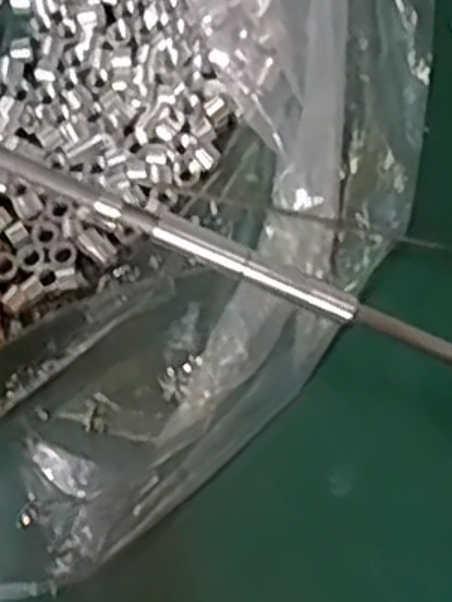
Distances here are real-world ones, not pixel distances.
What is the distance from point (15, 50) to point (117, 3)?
51mm

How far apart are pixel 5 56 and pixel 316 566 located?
0.260m

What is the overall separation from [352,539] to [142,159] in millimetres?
182

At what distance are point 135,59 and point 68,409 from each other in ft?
0.520

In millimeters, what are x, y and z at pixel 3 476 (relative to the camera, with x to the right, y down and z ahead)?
(-90, 71, 394)

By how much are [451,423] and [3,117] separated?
0.760 feet

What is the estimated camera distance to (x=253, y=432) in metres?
0.397

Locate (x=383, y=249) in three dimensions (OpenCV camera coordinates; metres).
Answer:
(0.067, -0.022, 0.415)

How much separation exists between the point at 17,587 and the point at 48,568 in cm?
1.4

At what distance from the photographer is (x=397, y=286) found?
16.65 inches

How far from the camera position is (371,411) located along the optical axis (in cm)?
40.2

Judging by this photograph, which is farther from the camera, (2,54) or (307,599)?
(2,54)

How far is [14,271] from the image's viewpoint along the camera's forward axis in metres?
0.410

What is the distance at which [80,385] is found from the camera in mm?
405

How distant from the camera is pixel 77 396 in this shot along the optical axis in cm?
40.5

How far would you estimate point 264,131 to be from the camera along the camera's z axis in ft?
1.337

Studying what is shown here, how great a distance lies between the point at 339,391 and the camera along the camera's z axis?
0.405 meters

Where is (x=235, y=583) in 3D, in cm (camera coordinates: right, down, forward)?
(0.4, 11.3, 39.7)

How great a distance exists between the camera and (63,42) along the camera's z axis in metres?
0.433
